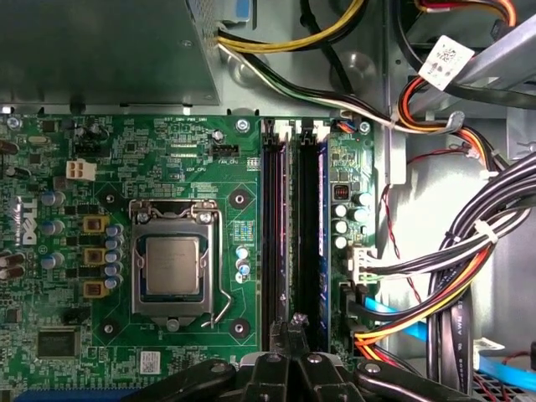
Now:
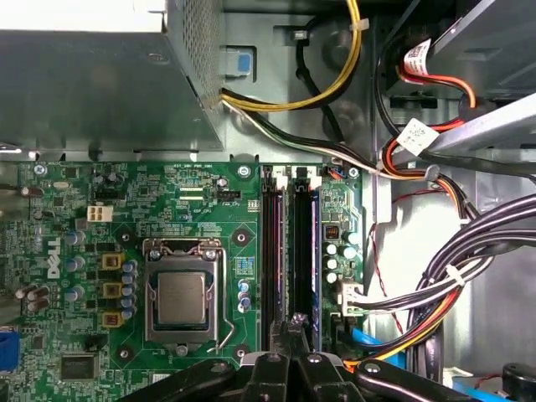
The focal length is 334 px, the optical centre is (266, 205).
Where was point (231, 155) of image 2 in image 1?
[228, 110]
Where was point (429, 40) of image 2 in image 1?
out of view
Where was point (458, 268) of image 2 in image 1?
[489, 223]
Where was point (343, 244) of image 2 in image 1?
[353, 207]
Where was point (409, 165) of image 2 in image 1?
[427, 118]
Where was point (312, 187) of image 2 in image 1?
[319, 138]
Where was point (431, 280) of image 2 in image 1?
[457, 238]
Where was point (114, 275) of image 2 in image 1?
[97, 241]
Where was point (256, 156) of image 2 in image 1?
[256, 110]
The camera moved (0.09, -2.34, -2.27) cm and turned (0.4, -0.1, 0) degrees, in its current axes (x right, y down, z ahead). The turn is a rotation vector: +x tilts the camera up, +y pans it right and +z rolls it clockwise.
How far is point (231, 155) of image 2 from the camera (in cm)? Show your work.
Match in image 1: (228, 110)
Lens distortion: small
Without the rotation = (228, 110) rotated by (-0.4, 0.1, 0) degrees = (229, 113)
Disparity in y = 113 - 155 = -42 px
Pixels from centre = 113 - 205 = -92 px
Depth = (focal length · move down - pixels from centre · move ahead) / disparity = (334 · (-2.34) - (-92) · (-2.27)) / (-42) = (-781.56 - 208.84) / (-42) = -990.4 / (-42) = 23.6 cm
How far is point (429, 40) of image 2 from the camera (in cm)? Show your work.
Match in image 1: out of view, so can't triangulate
Estimated depth ≈ 16.1 cm
